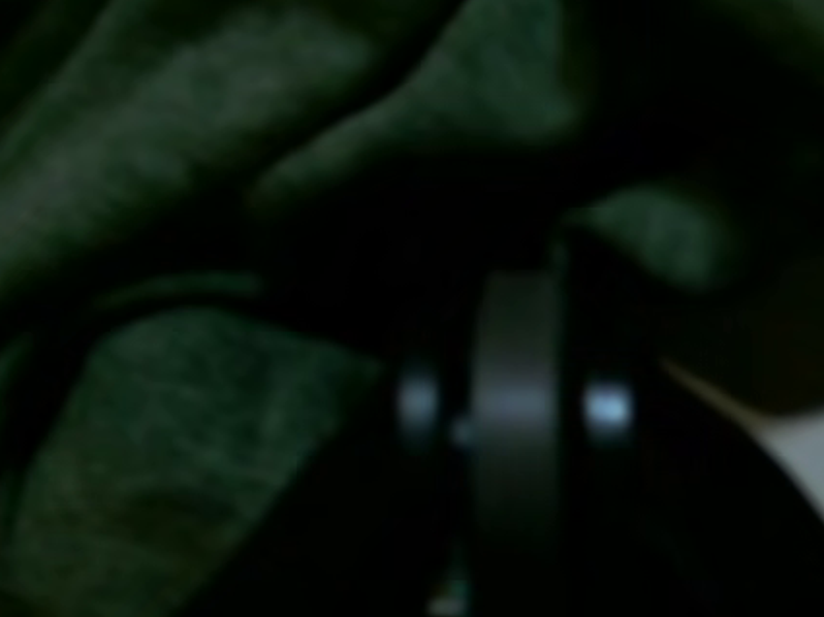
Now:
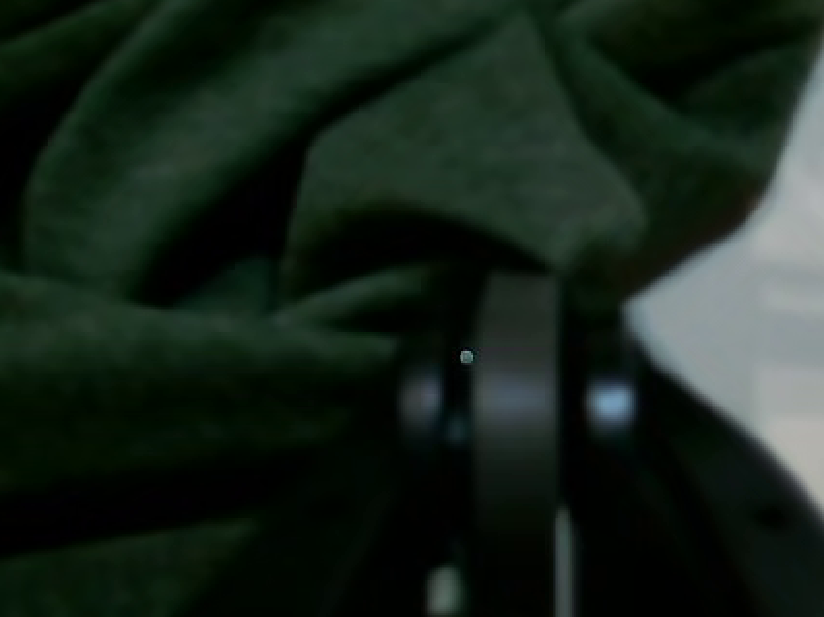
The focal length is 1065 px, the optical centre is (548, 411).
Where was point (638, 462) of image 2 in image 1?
on the gripper
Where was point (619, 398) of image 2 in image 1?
on the gripper
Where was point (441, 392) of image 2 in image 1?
on the gripper
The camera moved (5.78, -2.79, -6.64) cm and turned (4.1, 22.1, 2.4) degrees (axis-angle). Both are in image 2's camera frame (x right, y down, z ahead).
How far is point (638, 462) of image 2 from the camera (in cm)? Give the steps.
Match in image 1: it moves with the camera, so can't triangulate
Depth ≈ 9.1 cm
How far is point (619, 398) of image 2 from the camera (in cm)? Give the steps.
Match in image 1: it moves with the camera, so can't triangulate
Depth ≈ 9.5 cm
